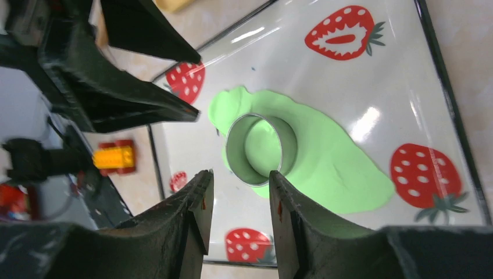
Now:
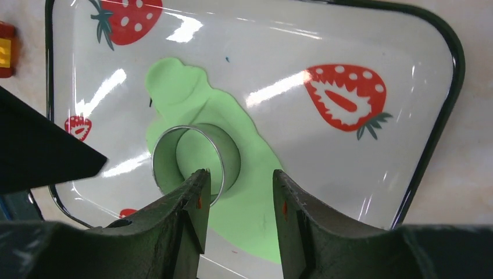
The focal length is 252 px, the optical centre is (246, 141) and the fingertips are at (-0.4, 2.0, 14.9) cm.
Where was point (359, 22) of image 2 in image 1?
out of view
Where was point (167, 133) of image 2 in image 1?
[229, 136]
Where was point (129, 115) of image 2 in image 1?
[207, 151]
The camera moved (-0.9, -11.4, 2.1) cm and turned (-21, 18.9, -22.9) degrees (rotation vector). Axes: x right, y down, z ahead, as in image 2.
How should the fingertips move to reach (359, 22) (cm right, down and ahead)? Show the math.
Same point in image 1: out of view, so can't triangulate
Estimated depth ≈ 17.1 cm
Right of the camera = (x - centre x) * depth / focal length = (359 - 246) * 17.1 / 252 = 7.7 cm
Down from the camera = (y - centre y) * depth / focal length = (22 - 141) * 17.1 / 252 = -8.1 cm
Offset = (right, down, depth) - fingertips = (7.7, -8.1, 17.1) - (-0.4, 2.0, 14.9) = (8.1, -10.1, 2.2) cm
If I closed now, would that point be between the fingertips? no
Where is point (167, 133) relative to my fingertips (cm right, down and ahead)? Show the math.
Same point in image 1: (229, 136)
Lens distortion: small
With the camera's turn undone = (229, 136) rotated by (21, -18.9, 22.9) degrees = (161, 9)
Parallax in y = 9 - 133 = -124 px
Pixels from centre = 9 - 141 = -132 px
Depth = (focal length * move down - pixels from centre * move ahead) / parallax = (252 * (-11.4) - (-132) * 2.1) / (-124) = (-2872.8 - (-277.2)) / (-124) = -2595.6 / (-124) = 20.9 cm
Right of the camera = (x - centre x) * depth / focal length = (167 - 246) * 20.9 / 252 = -6.6 cm
Down from the camera = (y - centre y) * depth / focal length = (133 - 141) * 20.9 / 252 = -0.7 cm
Offset = (right, down, depth) - fingertips = (-6.6, -0.7, 20.9) - (-0.4, 2.0, 14.9) = (-6.2, -2.7, 6.0) cm
If I closed now, would that point be between the fingertips? no
